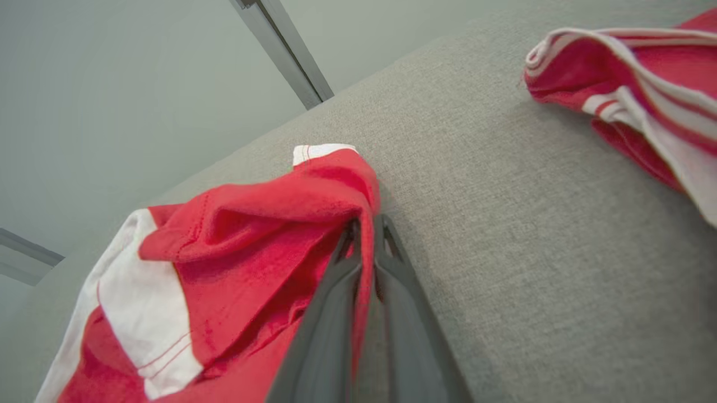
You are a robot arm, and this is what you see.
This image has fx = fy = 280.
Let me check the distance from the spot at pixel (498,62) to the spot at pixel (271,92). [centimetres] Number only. 50.5
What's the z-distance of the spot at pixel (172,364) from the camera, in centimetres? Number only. 11.4
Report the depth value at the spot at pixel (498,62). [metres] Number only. 0.216
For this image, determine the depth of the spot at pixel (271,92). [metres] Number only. 0.603
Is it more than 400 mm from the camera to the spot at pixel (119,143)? yes
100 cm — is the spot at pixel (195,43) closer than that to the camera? yes
